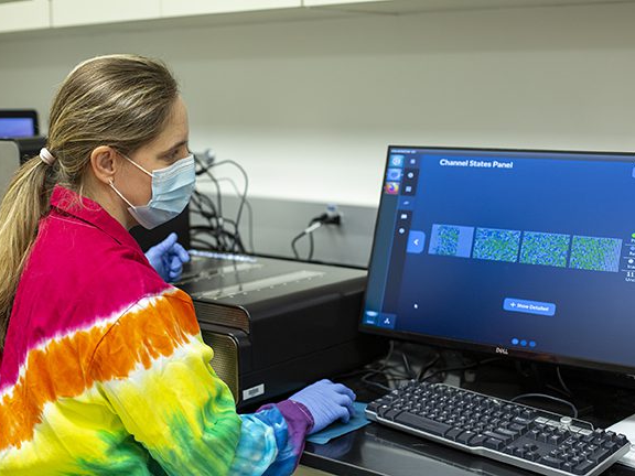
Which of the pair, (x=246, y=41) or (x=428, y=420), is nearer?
(x=428, y=420)

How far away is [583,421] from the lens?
3.83 feet

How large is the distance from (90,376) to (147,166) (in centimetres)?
28

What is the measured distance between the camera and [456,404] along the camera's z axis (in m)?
1.21

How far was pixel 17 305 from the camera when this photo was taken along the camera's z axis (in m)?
1.10

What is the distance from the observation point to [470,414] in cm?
118

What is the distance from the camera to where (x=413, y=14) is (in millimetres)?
1817

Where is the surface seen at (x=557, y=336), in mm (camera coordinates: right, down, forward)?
(361, 148, 1278)

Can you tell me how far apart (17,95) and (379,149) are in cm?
138

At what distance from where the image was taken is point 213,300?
52.4 inches

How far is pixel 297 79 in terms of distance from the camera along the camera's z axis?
2.04 meters

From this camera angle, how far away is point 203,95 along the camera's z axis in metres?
2.25

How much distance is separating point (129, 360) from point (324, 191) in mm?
1096

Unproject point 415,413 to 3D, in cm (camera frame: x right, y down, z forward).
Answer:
(14, 25, 119)

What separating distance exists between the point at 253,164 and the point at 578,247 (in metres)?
1.06

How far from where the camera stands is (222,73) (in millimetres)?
2192

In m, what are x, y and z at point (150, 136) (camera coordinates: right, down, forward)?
(-0.22, -0.13, 1.10)

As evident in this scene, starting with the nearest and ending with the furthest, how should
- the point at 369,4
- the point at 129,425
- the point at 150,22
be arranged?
the point at 129,425 → the point at 369,4 → the point at 150,22

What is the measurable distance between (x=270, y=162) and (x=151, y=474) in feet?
3.78

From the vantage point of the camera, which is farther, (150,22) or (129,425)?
(150,22)

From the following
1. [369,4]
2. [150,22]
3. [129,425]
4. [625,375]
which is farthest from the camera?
[150,22]

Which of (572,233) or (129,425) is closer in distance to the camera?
(129,425)

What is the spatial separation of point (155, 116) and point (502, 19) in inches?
34.5
